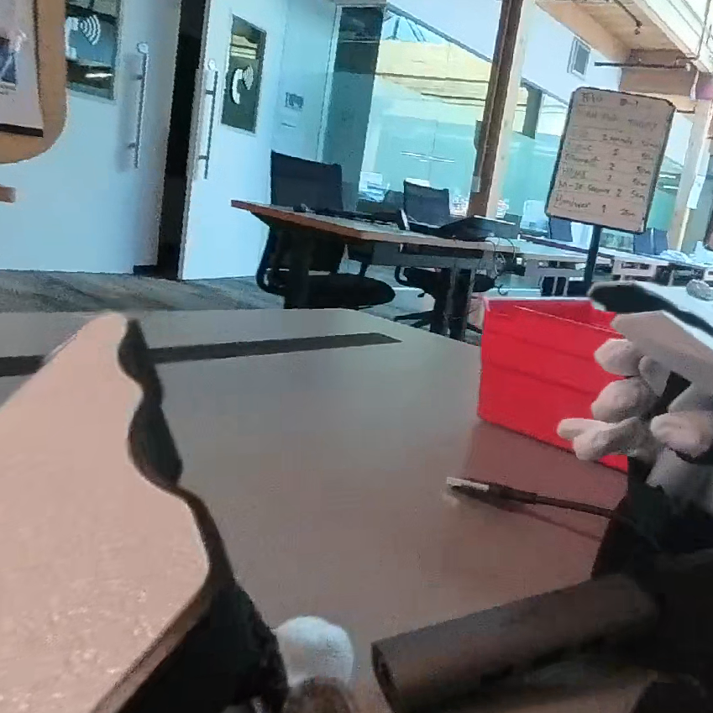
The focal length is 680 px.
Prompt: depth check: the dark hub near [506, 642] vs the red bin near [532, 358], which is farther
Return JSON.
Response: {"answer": "red bin"}

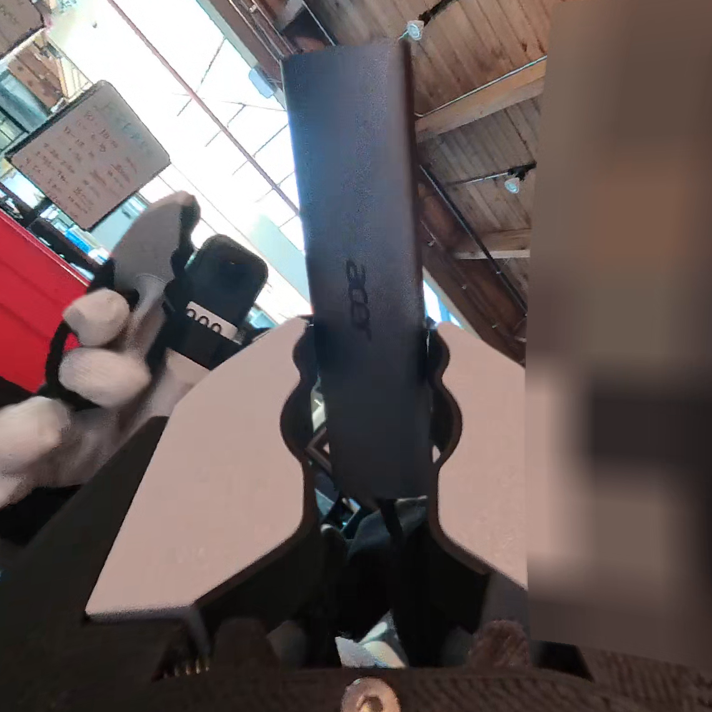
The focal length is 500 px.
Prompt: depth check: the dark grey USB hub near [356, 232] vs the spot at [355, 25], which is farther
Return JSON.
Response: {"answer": "spot at [355, 25]"}

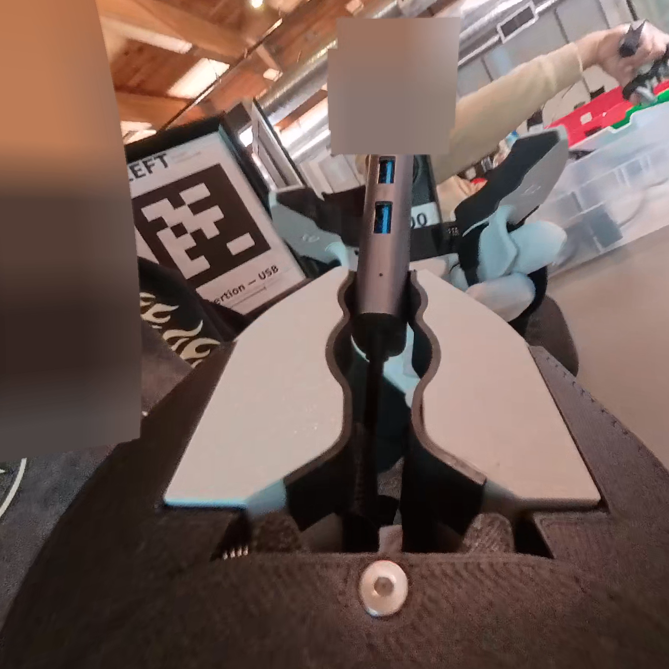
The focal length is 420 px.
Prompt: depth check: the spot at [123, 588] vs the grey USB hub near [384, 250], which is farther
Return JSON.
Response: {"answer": "grey USB hub near [384, 250]"}

